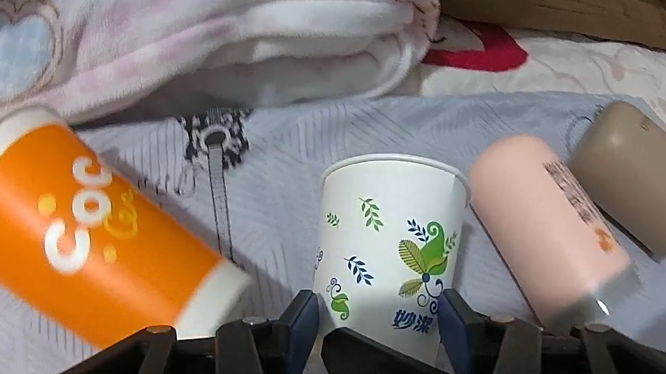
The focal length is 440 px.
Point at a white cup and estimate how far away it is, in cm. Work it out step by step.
Pixel: (390, 211)
Edges: (320, 239), (455, 266)
Apparent size = sqrt((455 - 320)^2 + (266 - 239)^2) = 138 px
Physical size: about 5.3 cm
Depth = focal length * physical size / apparent size = 440 * 5.3 / 138 = 16.9 cm
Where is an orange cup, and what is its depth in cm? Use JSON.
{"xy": [43, 216], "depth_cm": 13.5}
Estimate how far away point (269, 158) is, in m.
0.26
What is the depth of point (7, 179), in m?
0.13
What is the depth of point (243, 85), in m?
0.26
